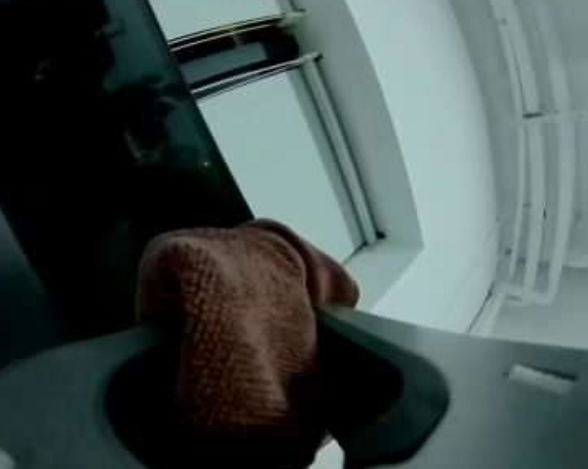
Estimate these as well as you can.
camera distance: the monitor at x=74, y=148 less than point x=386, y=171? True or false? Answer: true
